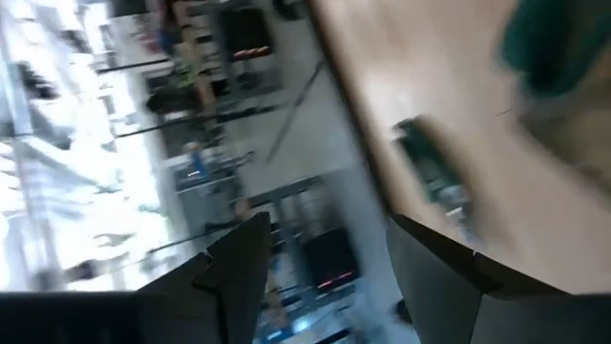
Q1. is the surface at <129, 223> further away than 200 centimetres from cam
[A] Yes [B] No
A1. [A]

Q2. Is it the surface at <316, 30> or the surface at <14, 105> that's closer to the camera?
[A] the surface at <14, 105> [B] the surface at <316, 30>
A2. [B]

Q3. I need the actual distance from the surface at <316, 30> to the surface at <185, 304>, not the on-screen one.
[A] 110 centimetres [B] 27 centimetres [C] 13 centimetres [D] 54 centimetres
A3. [D]

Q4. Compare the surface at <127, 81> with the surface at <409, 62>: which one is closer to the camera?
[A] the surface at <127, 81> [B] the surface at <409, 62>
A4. [B]

